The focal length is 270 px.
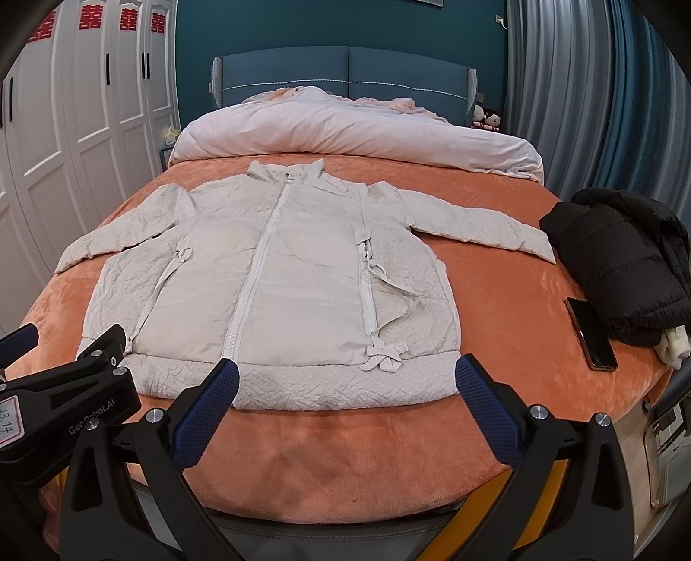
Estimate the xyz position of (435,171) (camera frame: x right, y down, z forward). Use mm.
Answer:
(314, -397, 843)

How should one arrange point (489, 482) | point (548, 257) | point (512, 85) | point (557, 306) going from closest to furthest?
1. point (489, 482)
2. point (557, 306)
3. point (548, 257)
4. point (512, 85)

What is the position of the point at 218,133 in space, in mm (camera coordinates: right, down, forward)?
(-528, -621, 880)

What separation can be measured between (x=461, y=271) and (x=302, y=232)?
11.69 inches

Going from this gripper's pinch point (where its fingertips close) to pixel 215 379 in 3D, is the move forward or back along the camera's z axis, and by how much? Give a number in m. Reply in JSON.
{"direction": "back", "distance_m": 0.042}

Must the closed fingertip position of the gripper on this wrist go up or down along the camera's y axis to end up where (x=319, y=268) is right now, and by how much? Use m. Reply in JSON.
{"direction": "up", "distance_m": 0.059}

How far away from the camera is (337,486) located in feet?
0.660

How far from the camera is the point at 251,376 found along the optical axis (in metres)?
0.264

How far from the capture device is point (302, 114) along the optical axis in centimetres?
85.6

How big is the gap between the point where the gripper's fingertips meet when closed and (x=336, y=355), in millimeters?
166

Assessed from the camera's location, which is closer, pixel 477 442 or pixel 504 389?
pixel 504 389

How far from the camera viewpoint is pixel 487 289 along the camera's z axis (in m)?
0.419

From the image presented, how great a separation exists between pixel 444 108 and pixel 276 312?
1.901 m

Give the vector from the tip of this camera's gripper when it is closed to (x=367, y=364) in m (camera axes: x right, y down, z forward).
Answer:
(0.022, 0.053, 0.153)

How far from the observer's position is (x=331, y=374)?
27.2 centimetres

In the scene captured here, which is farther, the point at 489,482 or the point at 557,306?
the point at 557,306

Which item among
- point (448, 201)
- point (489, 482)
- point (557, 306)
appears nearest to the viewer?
point (489, 482)

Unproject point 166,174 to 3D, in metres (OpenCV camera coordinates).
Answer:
(-0.723, -0.438, 0.823)

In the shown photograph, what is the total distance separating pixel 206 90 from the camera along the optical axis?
4.740 feet

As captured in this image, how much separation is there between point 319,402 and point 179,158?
1203 millimetres

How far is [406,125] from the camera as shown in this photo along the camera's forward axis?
84.5 centimetres

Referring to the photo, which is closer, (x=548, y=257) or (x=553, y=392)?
(x=553, y=392)

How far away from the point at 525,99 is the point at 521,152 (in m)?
0.908

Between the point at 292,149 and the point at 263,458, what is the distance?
1003 mm

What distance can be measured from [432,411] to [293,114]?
1037mm

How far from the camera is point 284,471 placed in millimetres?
209

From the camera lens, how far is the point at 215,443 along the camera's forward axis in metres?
0.218
